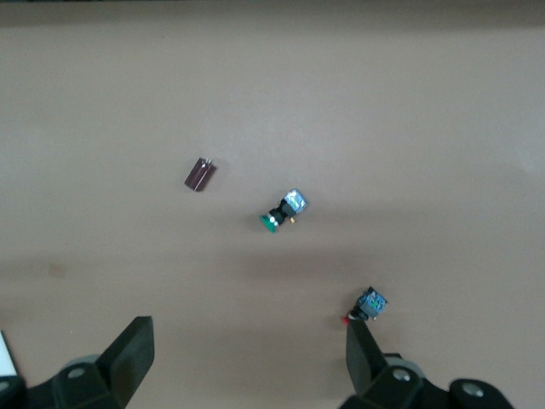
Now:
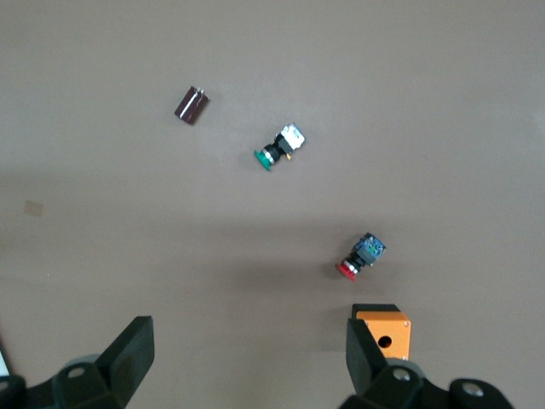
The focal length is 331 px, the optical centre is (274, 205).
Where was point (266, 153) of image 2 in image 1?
[271, 218]
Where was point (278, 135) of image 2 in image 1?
[282, 201]
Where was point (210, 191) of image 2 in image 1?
[220, 252]
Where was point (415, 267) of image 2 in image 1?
[416, 318]
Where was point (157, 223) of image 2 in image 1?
[171, 283]
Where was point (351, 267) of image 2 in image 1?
hidden
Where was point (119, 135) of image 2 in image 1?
[134, 203]
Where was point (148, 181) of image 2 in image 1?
[162, 244]
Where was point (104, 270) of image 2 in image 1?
[122, 326]
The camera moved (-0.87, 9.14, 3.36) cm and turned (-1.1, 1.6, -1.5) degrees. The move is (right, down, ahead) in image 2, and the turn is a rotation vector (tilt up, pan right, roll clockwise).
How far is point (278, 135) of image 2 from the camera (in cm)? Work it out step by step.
In image 1: (282, 201)
Lens distortion: small
With the camera's turn undone = (282, 201) rotated by (1.1, -1.6, 1.5) degrees = (273, 195)
Shift in y = 195 - 135 = 60 px
Pixels from centre = 195 - 205 = -10 px
Depth = (focal length * move down - pixels from centre * move ahead) / shift = (331 * 9.14 - (-10) * 3.36) / 60 = (3025.34 - (-33.6)) / 60 = 3058.94 / 60 = 51.0 cm
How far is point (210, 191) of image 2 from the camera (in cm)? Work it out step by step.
In image 1: (220, 252)
Lens distortion: small
With the camera's turn undone = (220, 252) rotated by (1.1, -1.6, 1.5) degrees = (209, 244)
Shift in y = 244 - 191 = 53 px
Pixels from centre = 244 - 205 = 39 px
Depth = (focal length * move down - pixels from centre * move ahead) / shift = (331 * 9.14 - 39 * 3.36) / 53 = (3025.34 - 131.04) / 53 = 2894.3 / 53 = 54.6 cm
